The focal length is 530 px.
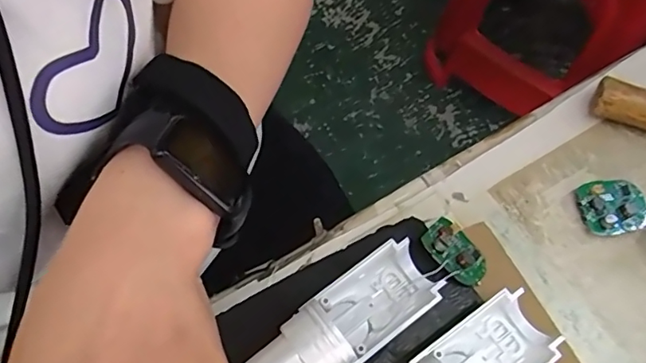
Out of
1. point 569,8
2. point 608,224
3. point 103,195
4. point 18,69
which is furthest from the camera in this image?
point 569,8

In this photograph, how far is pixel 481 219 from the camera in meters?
0.27

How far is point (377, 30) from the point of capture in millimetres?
1206

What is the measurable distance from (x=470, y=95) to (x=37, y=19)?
1037 millimetres

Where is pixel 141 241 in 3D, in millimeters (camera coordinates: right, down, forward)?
(-67, 22, 195)

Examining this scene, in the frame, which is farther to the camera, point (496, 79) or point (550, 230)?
point (496, 79)

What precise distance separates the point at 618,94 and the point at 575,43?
3.191ft

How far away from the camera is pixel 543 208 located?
277mm

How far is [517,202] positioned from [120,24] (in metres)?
0.21

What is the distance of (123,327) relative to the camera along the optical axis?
0.603ft

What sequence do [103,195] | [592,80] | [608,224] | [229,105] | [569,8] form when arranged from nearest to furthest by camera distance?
1. [103,195]
2. [229,105]
3. [608,224]
4. [592,80]
5. [569,8]

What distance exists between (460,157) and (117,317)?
19.4cm

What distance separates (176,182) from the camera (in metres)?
0.21

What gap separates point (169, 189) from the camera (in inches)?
8.21

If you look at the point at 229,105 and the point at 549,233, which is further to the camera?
the point at 549,233

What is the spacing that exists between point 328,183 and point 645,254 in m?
0.28

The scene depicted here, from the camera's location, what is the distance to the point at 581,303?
257mm

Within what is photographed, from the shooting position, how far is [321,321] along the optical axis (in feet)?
0.68

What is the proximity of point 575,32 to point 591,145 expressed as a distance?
976 millimetres

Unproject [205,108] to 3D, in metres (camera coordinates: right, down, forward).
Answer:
(-0.052, -0.032, 0.230)

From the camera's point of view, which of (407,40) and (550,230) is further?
(407,40)

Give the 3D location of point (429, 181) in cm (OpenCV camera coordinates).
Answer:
(5.8, 0.0, 28.8)

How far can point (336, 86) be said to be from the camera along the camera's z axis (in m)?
1.16
